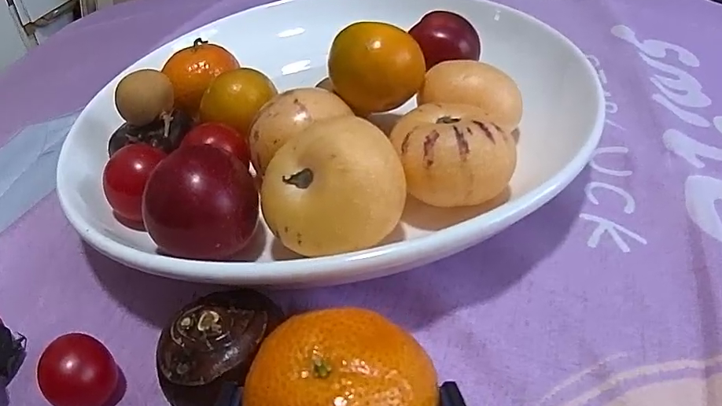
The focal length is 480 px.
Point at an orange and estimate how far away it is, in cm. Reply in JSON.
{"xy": [339, 399], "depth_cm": 9.8}
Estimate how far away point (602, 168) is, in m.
0.189
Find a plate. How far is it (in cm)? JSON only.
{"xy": [287, 37], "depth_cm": 28.7}
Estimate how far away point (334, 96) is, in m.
0.178
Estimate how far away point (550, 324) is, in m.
0.143
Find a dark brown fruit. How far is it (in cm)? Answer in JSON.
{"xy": [164, 133], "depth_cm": 19.9}
